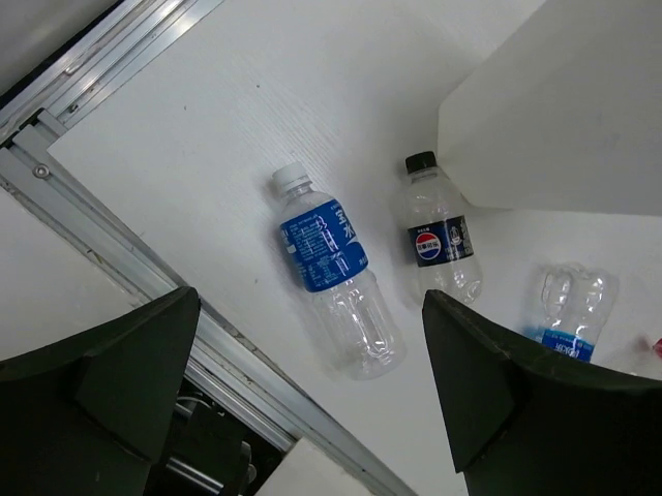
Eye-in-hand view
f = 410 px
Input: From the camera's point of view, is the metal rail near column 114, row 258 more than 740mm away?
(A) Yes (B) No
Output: B
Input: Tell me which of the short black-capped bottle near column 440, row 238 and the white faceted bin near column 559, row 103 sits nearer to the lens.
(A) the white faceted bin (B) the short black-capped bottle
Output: A
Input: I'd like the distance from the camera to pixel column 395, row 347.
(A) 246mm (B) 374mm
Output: B
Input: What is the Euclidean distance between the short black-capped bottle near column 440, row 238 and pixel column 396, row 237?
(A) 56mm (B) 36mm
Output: A
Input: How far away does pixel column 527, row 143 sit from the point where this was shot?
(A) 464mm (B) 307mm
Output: B
